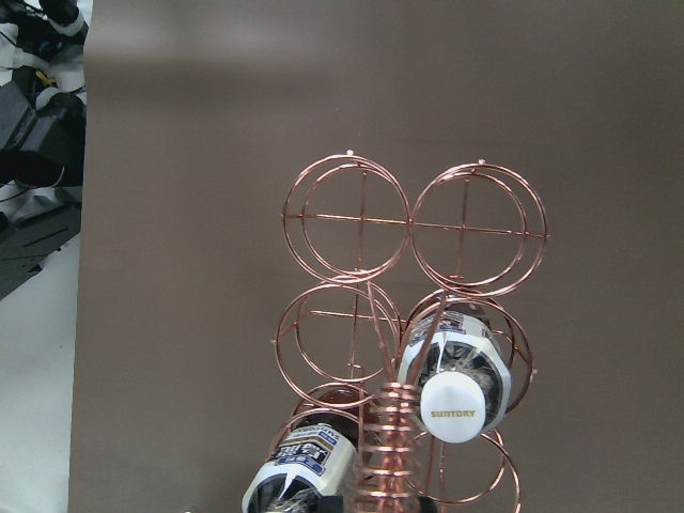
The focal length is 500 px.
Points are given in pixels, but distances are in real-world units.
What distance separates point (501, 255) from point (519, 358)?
115 mm

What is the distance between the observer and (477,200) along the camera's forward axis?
0.536 metres

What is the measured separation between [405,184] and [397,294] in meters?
0.122

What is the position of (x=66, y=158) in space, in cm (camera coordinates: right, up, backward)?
(-32.4, 11.8, -58.3)

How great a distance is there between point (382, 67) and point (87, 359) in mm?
483

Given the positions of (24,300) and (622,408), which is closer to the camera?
(622,408)

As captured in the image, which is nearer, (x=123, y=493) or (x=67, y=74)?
(x=123, y=493)

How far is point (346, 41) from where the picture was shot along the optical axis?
53.6 cm

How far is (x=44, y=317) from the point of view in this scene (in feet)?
2.343

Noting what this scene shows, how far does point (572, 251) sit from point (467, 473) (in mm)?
273

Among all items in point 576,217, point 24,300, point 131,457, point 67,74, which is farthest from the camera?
point 24,300

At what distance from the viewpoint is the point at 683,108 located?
1.658ft

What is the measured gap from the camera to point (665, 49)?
0.503 m

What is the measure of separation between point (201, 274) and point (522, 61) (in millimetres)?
420

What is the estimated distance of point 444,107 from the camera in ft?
1.743

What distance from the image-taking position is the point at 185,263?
0.576 meters

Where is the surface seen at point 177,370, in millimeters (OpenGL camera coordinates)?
(-194, -131, -588)

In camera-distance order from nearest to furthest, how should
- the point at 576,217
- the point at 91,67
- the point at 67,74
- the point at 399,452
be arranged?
the point at 399,452 → the point at 576,217 → the point at 91,67 → the point at 67,74

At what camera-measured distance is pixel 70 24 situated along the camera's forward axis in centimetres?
60.6

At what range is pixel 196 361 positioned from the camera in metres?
0.584

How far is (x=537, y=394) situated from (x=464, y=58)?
0.371 m

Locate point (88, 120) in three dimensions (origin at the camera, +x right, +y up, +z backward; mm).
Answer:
(-293, 160, -571)

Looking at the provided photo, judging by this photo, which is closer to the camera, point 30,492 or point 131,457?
point 131,457
